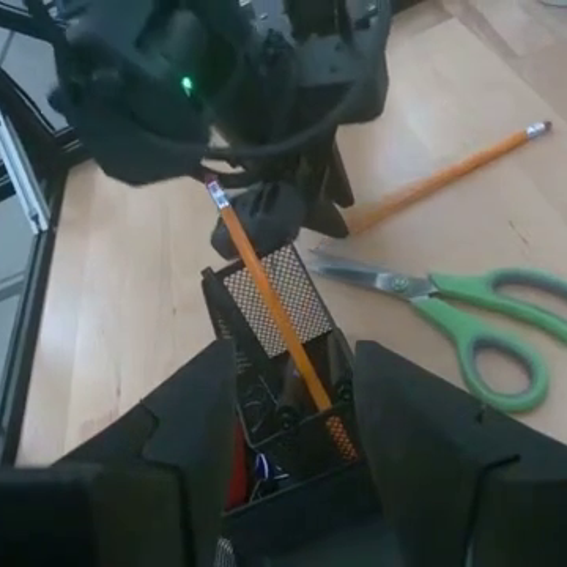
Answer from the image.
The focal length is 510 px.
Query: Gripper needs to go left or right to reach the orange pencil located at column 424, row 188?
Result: Right.
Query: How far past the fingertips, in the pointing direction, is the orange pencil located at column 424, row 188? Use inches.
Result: Approximately 11.3 inches.
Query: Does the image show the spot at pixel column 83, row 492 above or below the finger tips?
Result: Below.
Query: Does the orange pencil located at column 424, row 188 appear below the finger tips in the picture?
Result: No.
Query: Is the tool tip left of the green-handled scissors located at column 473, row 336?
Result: Yes.
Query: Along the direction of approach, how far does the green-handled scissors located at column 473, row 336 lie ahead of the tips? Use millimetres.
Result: Approximately 168 millimetres.
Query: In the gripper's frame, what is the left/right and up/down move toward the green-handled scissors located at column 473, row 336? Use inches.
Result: Right 4.6 inches and down 3.0 inches.
